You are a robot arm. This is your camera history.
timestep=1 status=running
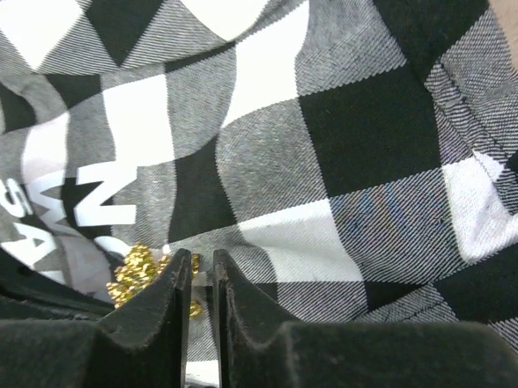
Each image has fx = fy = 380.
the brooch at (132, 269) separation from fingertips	5 centimetres
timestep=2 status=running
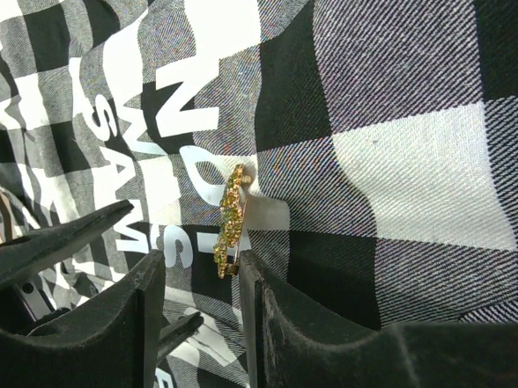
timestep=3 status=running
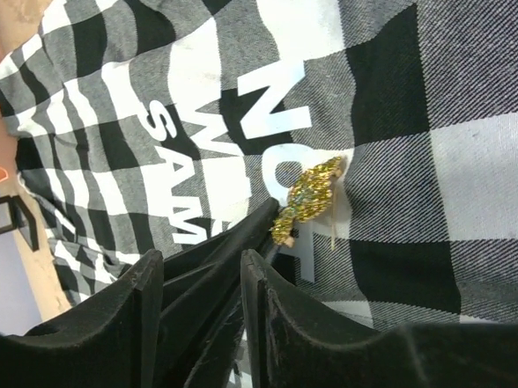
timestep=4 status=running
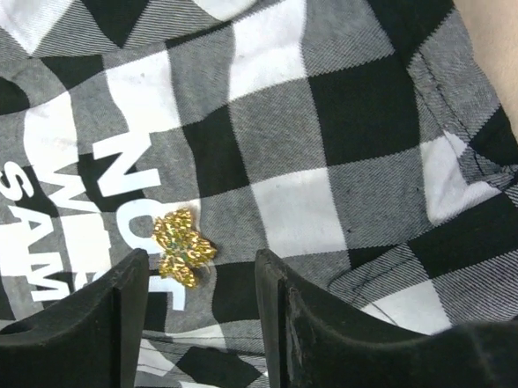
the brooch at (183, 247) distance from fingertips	6 centimetres
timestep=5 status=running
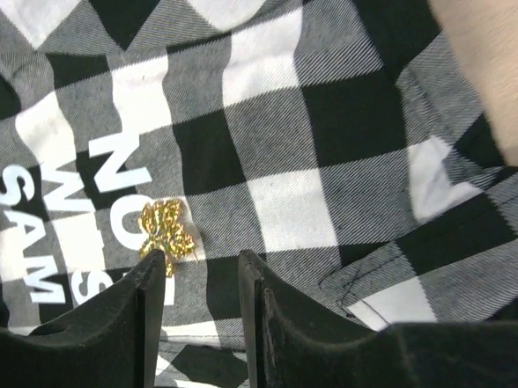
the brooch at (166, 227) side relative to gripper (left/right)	left
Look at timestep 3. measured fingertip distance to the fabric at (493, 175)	10 centimetres
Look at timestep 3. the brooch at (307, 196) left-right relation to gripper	right
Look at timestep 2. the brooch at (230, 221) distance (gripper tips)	2 centimetres
